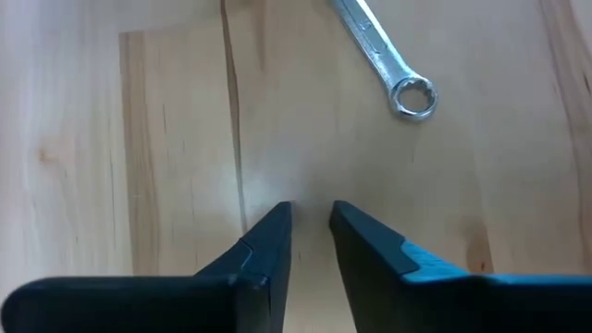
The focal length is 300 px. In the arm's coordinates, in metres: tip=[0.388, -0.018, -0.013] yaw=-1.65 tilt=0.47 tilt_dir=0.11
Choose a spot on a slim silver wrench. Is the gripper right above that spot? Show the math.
Slim silver wrench: pixel (401, 80)
Spot straight below the gripper: (324, 215)
Error right in the image ≈ 0.029 m
Error up in the image ≈ 0.050 m
Image right, in the arm's axes = (cos(yaw), sin(yaw)) = (cos(-1.65), sin(-1.65)) = (-0.079, -0.997)
Image up, in the arm's axes = (-sin(yaw), cos(yaw)) = (0.997, -0.079)
Move = error right × image right + error up × image up = 0.029 × (-0.079, -0.997) + 0.050 × (0.997, -0.079) = (0.048, -0.033) m
New position = tip + move = (0.388, -0.018) + (0.048, -0.033) = (0.436, -0.051) m
Distance to move = √(0.048² + (-0.033)²) = 0.058 m
Lined up (within 0.02 m)? 0.058 ≥ 0.02, so no
